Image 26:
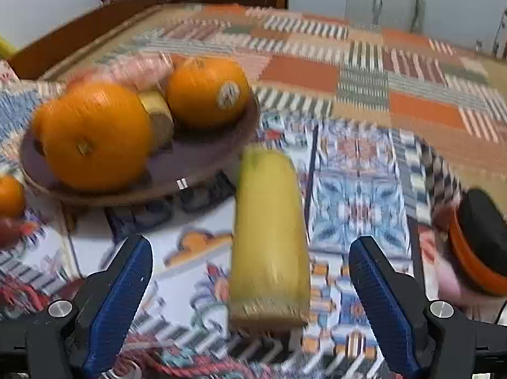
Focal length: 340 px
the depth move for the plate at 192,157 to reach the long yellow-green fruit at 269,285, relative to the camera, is closer
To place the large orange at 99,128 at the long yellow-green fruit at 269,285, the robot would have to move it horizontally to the right in the image.
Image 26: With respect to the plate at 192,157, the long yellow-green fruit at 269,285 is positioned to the right in the frame.
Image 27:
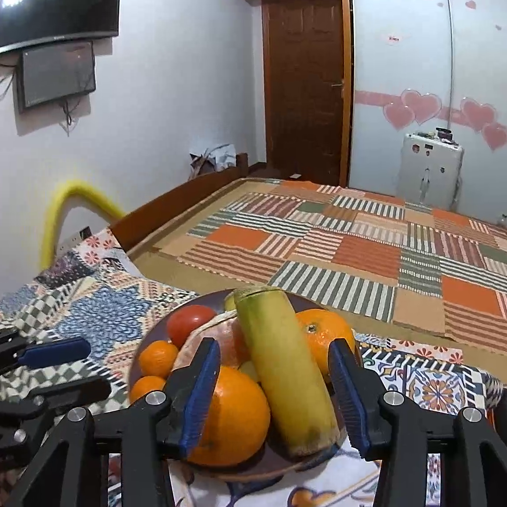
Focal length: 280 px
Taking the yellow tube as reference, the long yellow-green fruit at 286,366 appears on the right side in the photo.
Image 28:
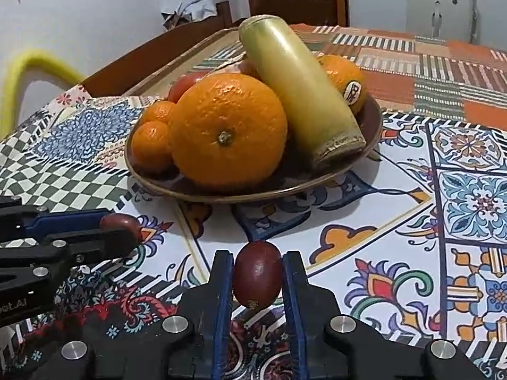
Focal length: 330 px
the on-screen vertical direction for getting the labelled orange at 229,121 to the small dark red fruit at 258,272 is down
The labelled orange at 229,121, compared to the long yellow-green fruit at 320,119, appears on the left side in the image.
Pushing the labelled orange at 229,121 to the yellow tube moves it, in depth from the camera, farther
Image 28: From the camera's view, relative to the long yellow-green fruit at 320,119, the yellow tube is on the left.
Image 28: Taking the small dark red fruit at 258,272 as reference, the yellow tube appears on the left side in the photo.
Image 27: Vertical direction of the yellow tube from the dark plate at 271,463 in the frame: up
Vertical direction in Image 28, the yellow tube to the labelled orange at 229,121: down.
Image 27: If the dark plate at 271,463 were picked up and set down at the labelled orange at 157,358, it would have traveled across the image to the left.
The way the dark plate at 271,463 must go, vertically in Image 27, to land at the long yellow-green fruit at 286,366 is up.
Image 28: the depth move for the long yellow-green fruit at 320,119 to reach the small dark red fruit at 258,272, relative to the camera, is closer
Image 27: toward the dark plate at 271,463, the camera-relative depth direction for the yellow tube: closer
